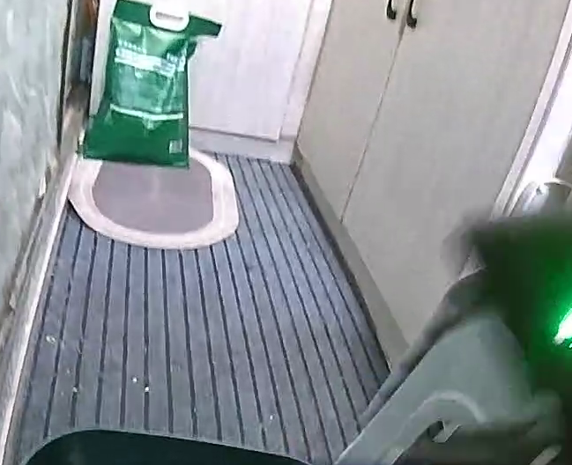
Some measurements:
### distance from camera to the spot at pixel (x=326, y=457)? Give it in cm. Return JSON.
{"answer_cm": 71.4}

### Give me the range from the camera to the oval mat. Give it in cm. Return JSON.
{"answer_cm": 119.0}

